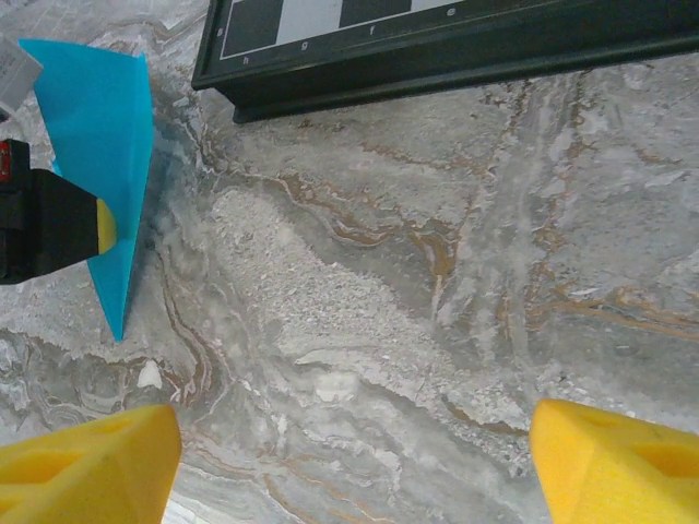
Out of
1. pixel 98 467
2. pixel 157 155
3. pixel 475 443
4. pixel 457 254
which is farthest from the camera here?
pixel 157 155

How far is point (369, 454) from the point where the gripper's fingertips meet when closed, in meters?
0.124

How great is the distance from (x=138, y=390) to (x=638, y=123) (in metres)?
0.315

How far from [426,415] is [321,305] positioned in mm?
79

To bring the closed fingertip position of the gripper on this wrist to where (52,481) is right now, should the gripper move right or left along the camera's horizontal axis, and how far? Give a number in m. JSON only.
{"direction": "left", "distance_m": 0.045}

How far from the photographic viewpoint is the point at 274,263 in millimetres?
254

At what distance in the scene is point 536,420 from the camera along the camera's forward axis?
0.303 feet

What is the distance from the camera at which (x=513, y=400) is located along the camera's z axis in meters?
0.183

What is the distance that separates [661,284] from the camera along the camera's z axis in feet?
0.562

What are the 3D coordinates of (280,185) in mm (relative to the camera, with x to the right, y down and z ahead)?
(-44, -48, 266)

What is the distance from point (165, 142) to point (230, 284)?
0.455 ft

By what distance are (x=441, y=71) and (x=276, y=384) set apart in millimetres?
191

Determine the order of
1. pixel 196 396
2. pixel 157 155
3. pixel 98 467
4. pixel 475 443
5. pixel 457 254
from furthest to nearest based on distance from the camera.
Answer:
pixel 157 155 → pixel 196 396 → pixel 457 254 → pixel 475 443 → pixel 98 467

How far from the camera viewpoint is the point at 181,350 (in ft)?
0.876

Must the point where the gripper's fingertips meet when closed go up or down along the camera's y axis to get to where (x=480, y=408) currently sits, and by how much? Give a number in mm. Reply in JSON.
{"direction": "down", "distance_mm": 29}

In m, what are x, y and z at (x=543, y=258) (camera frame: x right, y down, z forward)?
(0.087, -0.002, 0.193)

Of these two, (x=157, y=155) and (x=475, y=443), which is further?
(x=157, y=155)

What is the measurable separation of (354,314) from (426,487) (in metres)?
0.087

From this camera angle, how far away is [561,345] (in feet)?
0.594

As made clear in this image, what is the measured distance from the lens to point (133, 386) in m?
0.276

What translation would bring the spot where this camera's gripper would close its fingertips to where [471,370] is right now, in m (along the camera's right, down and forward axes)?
(0.054, 0.014, 0.100)

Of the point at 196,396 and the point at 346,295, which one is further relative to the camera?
the point at 196,396

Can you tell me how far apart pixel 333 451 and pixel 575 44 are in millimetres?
227

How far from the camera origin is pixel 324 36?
226 mm

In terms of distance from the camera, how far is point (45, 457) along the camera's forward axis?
0.234ft

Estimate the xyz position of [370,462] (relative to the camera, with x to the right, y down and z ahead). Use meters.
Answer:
(0.009, 0.095, 0.202)
